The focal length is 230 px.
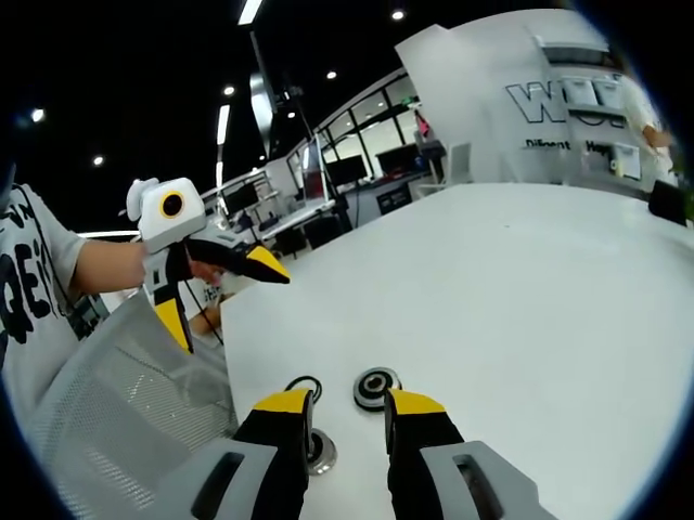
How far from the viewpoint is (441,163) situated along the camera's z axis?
213.7 centimetres

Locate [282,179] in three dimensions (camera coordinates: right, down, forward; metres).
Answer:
(-1.438, -2.104, 4.484)

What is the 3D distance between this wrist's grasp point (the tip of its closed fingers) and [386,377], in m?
0.071

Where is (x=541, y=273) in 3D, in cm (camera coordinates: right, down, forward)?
(28.0, -0.5, 24.8)

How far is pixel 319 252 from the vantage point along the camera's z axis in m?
0.660

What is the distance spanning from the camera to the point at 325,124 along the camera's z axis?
12.164 feet

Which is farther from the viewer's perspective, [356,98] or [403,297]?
[356,98]

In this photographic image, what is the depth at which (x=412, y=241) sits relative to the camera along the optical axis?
517 mm

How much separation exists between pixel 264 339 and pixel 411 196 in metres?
2.188

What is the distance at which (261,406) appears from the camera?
0.082m

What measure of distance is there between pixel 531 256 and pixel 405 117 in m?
3.552

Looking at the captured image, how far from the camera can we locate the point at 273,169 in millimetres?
4383

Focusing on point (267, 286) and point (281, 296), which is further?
point (267, 286)

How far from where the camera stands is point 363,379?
0.192 m

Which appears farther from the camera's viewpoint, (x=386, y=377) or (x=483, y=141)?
(x=483, y=141)

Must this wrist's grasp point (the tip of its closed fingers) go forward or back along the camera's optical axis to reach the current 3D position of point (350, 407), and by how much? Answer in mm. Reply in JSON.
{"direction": "forward", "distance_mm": 64}

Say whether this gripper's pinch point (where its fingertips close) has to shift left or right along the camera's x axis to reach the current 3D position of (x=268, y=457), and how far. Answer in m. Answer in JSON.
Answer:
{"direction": "left", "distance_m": 0.028}

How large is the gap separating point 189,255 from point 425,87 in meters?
2.873

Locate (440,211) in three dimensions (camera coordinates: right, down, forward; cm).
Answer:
(28.9, -20.6, 66.6)

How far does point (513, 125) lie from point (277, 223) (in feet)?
7.488

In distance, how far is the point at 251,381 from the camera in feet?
0.842

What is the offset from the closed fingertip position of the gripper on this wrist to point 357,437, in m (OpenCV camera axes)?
(0.003, 0.073, 0.034)

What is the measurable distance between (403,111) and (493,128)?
172.3 centimetres

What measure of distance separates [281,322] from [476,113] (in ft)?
8.339

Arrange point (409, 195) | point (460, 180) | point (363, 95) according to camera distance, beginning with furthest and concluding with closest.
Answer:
1. point (363, 95)
2. point (409, 195)
3. point (460, 180)

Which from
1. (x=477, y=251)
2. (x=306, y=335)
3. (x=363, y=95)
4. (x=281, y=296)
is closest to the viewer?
(x=306, y=335)

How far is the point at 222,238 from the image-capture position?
0.211m
